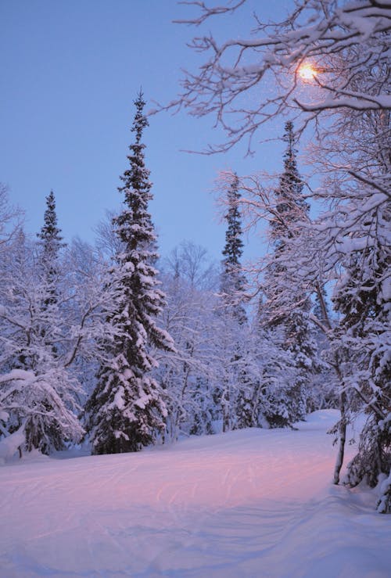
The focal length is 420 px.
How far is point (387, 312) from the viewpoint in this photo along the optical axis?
630cm

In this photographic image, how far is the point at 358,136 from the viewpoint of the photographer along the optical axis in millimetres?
6957

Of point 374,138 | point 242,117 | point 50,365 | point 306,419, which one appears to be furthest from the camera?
point 306,419

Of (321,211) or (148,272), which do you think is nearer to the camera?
(321,211)

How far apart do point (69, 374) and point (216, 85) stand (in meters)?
14.4

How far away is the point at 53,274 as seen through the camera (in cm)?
2034

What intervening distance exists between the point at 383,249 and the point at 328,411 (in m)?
38.6

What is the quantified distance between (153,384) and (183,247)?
59.7 ft

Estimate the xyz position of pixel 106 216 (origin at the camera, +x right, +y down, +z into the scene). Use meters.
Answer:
(-5.60, -4.59, 26.42)

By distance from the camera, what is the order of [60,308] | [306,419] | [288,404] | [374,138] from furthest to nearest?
[306,419] > [288,404] > [60,308] > [374,138]

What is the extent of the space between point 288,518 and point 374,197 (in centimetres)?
449

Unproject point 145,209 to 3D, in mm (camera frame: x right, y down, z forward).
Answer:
(-2198, -3476, 18250)

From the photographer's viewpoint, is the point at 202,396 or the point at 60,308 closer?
the point at 60,308

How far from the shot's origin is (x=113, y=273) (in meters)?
16.8

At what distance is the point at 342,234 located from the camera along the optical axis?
5258mm

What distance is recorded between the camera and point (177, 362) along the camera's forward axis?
2055 centimetres

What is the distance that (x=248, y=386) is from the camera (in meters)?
26.7

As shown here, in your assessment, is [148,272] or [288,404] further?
[288,404]

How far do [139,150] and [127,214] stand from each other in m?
3.13

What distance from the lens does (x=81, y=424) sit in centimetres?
1700

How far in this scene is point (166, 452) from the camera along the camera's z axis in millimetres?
15602

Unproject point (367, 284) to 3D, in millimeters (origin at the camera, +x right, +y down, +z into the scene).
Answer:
(2768, -75, 6723)

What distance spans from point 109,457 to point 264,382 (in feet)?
48.8
